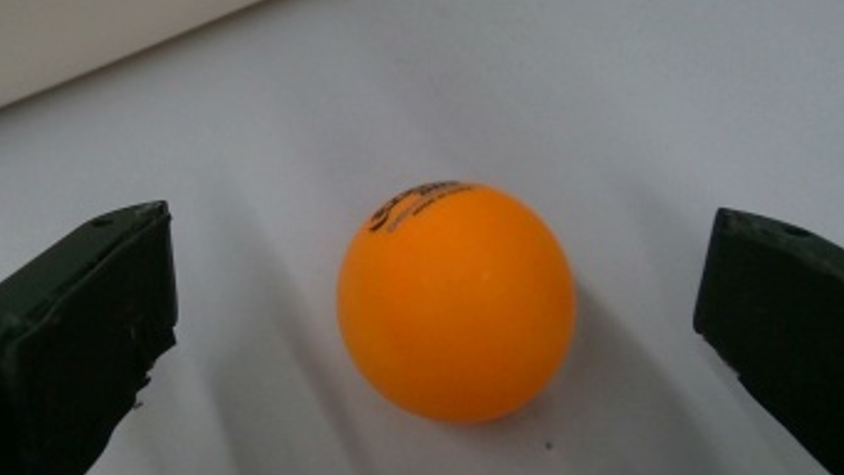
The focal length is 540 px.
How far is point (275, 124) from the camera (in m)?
0.137
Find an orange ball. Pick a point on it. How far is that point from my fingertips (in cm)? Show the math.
Where the fingertips would meet: at (422, 211), depth: about 11.2 cm
Orange ball: at (456, 288), depth: about 7.8 cm
Ahead = object depth - fingertip depth = 7.8 - 11.2 = -3.4 cm
Right of the fingertips: about 0.2 cm
Down from the fingertips: about 0.9 cm
Total distance = sqrt(ahead^2 + right^2 + down^2) = sqrt((-3.4)^2 + 0.2^2 + 0.9^2) = 3.5 cm
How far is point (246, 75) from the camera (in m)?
0.145
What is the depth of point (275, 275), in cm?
11.6
